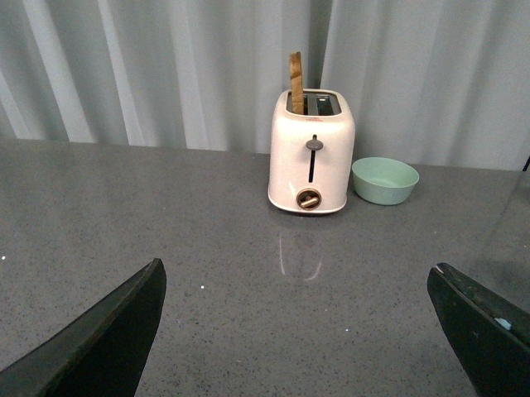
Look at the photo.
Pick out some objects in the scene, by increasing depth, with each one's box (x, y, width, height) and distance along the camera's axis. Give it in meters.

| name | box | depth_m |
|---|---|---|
| cream toaster | [268, 89, 87, 124] | 0.486 |
| gray curtain | [0, 0, 530, 170] | 0.654 |
| green bowl | [352, 157, 67, 48] | 0.669 |

